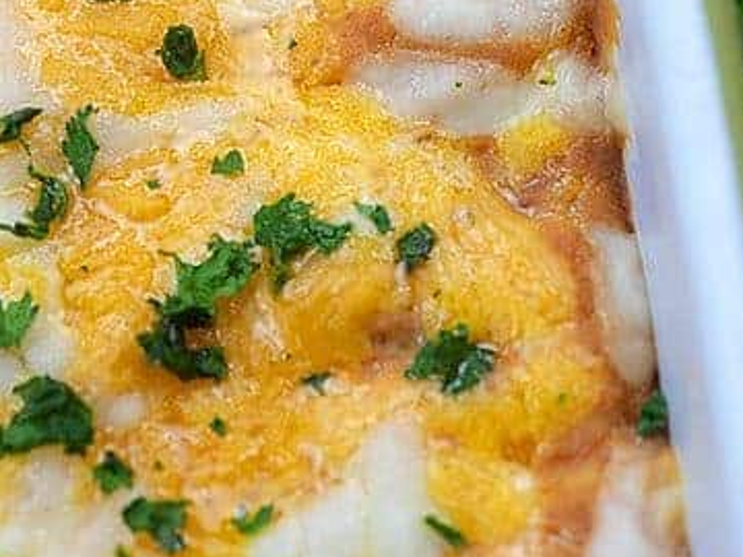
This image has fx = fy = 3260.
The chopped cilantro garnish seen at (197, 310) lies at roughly twenty-eight centimetres from the camera.
